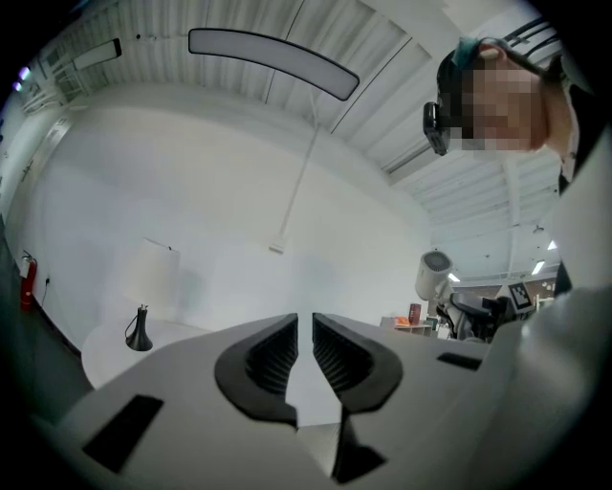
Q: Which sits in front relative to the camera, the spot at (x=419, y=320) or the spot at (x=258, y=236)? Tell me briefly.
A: The spot at (x=258, y=236) is nearer.
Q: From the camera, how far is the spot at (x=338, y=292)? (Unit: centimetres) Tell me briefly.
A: 95.2 centimeters from the camera.
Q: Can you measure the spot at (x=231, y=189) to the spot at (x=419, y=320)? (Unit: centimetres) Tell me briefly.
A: My estimate is 202.5 centimeters.
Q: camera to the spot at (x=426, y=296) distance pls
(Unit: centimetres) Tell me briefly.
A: The depth is 27.2 centimeters.
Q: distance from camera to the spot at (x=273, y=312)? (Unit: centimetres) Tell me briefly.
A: Approximately 77.7 centimeters.
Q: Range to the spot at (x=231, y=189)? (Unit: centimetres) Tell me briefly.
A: That's 82.0 centimeters.
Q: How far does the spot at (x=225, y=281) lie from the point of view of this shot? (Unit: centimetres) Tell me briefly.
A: The depth is 71.7 centimeters.
